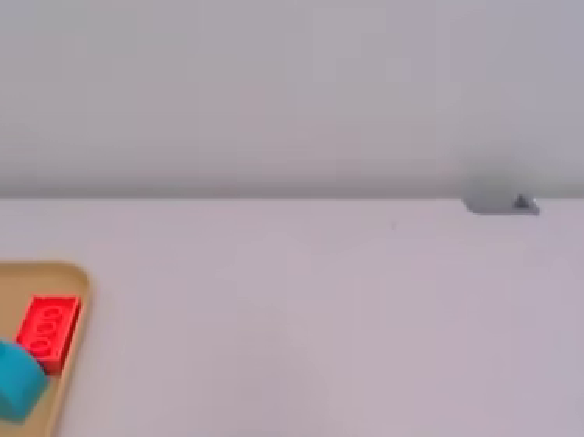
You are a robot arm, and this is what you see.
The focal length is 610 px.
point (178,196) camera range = 0.59 metres
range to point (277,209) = 0.55 metres
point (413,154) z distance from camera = 0.59 metres
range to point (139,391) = 0.35 metres
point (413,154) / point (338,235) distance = 0.13 metres
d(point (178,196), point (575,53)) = 0.38 metres
